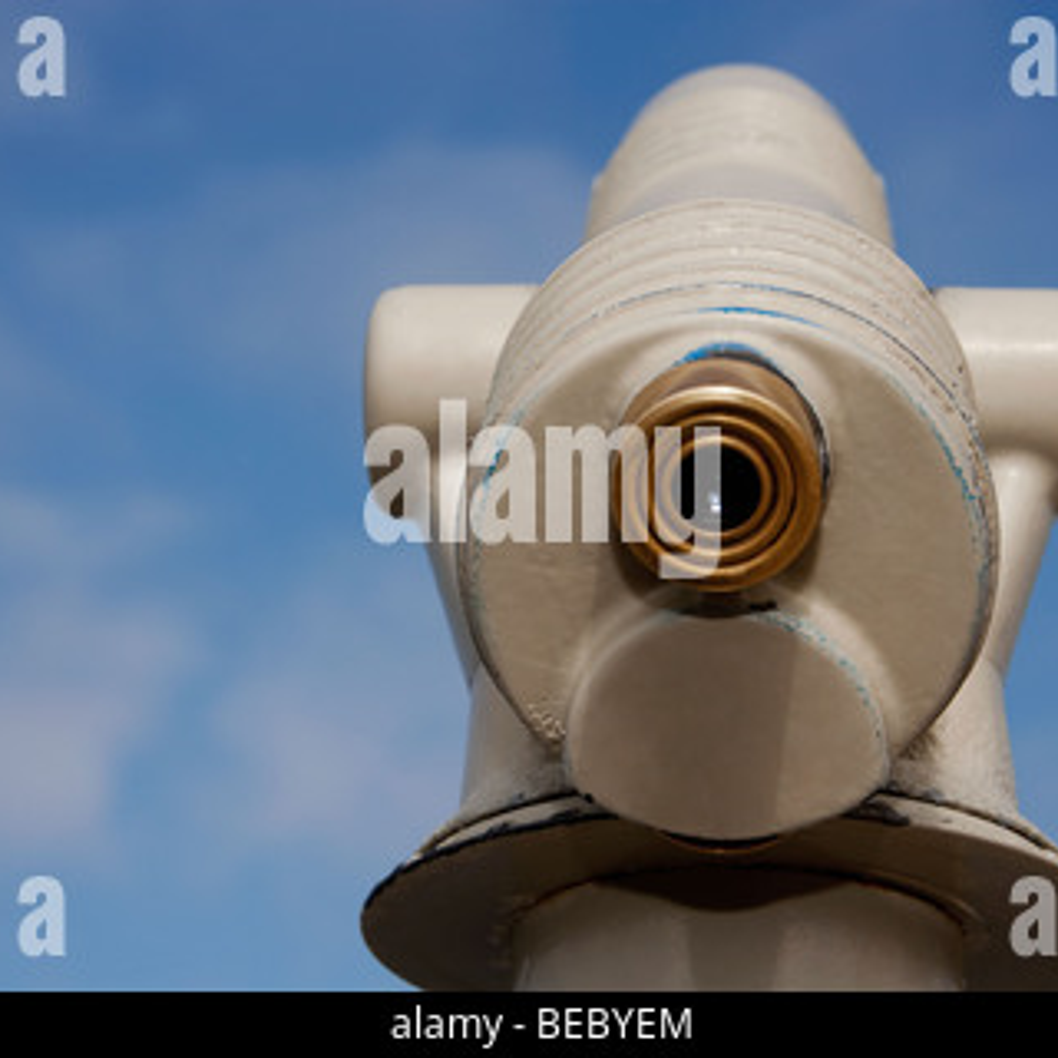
Is the brass eyepiece ring at (719, 474)'s width under 12 cm?
Yes
How wide must the gripper open to fit around the black lens at (719, 490)? Give it in centimeters.
I'd say 2.5 cm.
Give me the depth of the black lens at (719, 490). Give it in centimeters.
The camera is 91.0 cm from the black lens at (719, 490).
